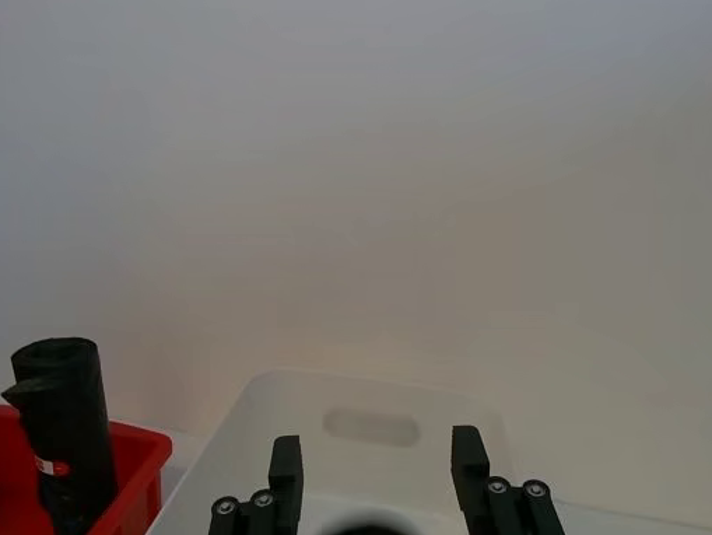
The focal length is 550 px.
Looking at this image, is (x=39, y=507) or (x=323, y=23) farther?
(x=39, y=507)

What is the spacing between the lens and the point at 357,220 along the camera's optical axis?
429mm

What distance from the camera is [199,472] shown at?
327 millimetres

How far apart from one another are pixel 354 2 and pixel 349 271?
0.195 metres

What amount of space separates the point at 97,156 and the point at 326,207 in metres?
0.193

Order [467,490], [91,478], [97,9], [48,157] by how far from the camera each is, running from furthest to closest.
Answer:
1. [48,157]
2. [97,9]
3. [91,478]
4. [467,490]

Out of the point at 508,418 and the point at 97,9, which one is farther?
the point at 508,418

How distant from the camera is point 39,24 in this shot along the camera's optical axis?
0.423 metres

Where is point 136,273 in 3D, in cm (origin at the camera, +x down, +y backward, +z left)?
(0.6, -48.0, 19.0)

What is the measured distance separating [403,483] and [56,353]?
0.274m

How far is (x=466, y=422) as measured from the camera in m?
0.414

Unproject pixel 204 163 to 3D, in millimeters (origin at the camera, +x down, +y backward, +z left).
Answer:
(-82, -436, 118)

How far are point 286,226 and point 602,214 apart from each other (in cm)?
23.8

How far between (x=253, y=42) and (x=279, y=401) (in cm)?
27.0

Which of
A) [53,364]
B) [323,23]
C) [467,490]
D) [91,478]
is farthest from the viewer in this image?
[323,23]

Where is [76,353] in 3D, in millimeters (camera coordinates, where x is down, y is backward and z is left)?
(52, -334, 169)

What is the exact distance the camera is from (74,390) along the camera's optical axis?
1.074 feet

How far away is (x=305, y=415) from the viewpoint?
438 mm

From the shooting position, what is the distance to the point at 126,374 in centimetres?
52.0

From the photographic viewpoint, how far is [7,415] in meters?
0.425

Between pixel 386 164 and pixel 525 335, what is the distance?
0.174 metres

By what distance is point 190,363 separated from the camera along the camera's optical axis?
50.2 cm

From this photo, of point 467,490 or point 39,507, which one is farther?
point 39,507
